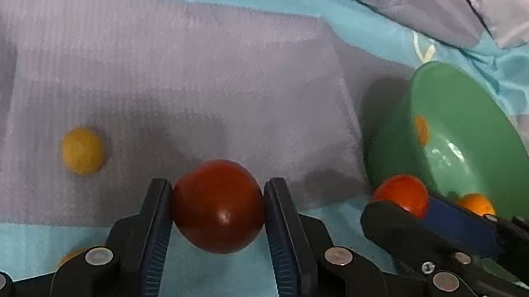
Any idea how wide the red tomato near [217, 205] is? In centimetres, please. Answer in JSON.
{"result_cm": 3.0}

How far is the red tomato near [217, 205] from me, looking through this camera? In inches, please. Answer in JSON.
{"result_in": 4.2}

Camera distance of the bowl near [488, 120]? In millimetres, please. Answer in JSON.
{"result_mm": 298}

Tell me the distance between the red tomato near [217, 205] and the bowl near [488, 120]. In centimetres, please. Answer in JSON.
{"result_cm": 33.4}

